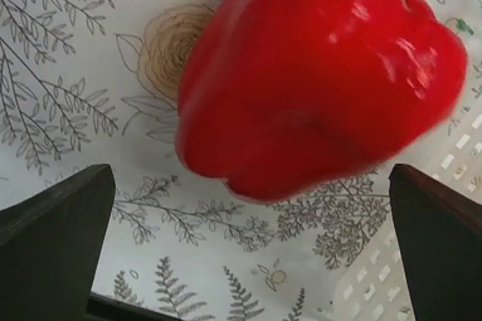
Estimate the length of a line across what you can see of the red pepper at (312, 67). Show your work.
Physical size: about 8.1 cm
Edges: (197, 45), (459, 96)
Apparent size = sqrt((459 - 197)^2 + (96 - 45)^2) = 267 px
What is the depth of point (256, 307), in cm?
24.0
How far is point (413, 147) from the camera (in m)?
0.23
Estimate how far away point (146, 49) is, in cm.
18.5
